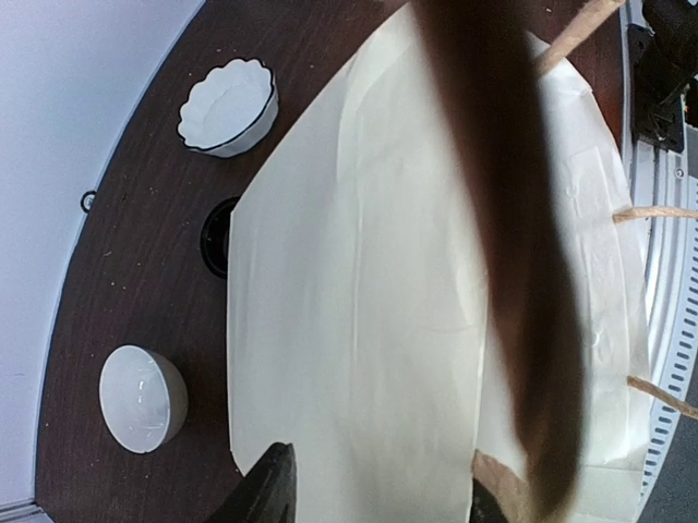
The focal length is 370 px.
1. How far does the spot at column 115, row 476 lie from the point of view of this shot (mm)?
383mm
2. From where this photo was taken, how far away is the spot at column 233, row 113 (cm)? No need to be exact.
42cm
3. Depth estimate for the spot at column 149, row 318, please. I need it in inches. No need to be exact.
16in
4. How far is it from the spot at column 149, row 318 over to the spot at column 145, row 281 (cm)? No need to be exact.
5cm
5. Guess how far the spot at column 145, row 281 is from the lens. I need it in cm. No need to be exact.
42cm
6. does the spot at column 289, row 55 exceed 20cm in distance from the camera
yes
